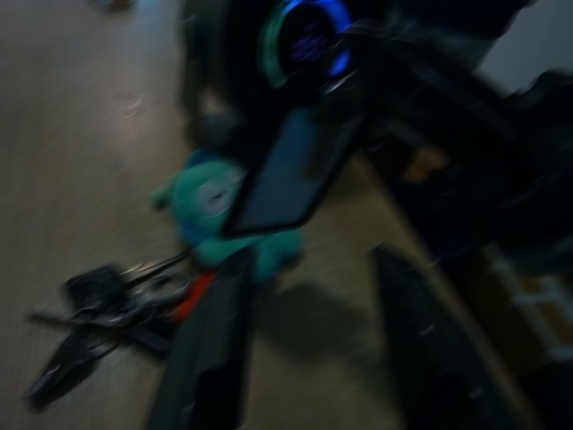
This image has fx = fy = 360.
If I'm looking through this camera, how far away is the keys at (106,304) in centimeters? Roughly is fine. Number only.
22

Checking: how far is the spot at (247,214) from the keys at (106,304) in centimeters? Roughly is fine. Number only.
10

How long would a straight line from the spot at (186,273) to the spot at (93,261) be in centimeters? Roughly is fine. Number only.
6

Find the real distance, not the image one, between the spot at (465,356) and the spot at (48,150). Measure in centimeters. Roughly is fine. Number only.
35

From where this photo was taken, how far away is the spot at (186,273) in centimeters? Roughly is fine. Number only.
26

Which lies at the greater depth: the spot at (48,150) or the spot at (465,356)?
spot at (48,150)

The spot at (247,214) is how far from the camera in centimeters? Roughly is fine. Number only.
21

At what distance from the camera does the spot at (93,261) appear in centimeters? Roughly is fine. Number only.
25

